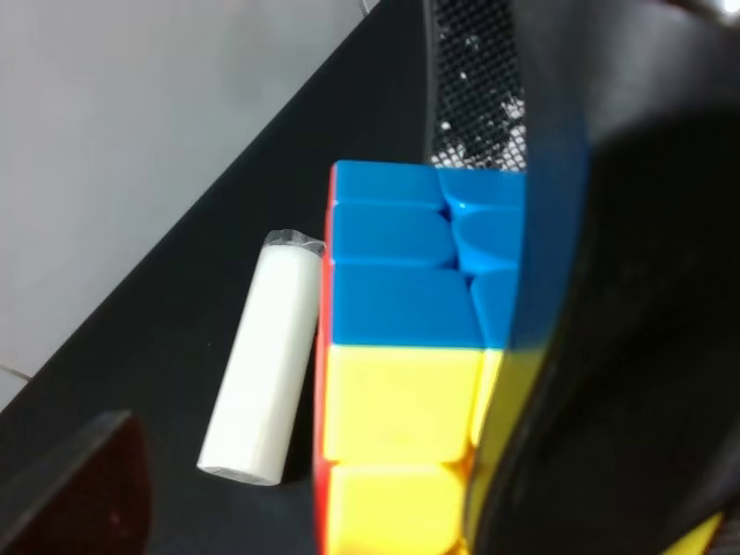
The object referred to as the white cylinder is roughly 16.2 cm long.
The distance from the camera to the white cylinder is 42.4 cm.
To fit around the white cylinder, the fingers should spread 4.8 cm.
